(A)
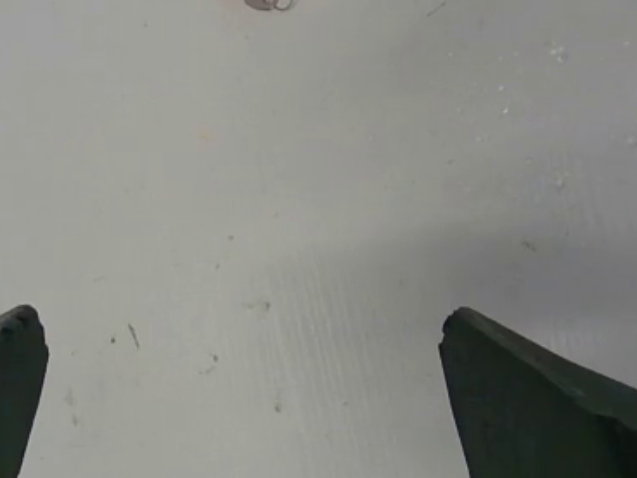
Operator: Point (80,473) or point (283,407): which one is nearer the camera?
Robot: point (283,407)
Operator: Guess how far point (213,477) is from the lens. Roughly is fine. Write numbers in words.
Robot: thirty-five centimetres
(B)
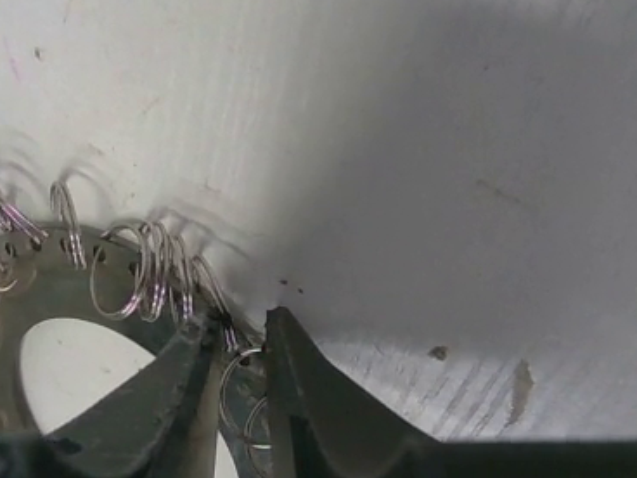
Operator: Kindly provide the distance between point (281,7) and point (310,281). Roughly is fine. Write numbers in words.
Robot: six centimetres
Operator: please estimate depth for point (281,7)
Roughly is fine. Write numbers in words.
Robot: twelve centimetres
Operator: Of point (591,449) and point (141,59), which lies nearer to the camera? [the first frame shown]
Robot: point (591,449)
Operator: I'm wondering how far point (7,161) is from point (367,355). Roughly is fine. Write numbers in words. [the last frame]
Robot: eleven centimetres
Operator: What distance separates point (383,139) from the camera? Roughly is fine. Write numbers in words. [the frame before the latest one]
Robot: thirty centimetres
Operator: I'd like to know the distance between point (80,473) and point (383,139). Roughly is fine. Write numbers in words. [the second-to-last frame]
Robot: twenty-seven centimetres
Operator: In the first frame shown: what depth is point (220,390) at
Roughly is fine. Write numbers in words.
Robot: thirty-four centimetres
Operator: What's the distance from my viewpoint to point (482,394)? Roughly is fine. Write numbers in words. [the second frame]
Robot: fourteen centimetres
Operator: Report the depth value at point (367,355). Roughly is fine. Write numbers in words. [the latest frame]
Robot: fourteen centimetres
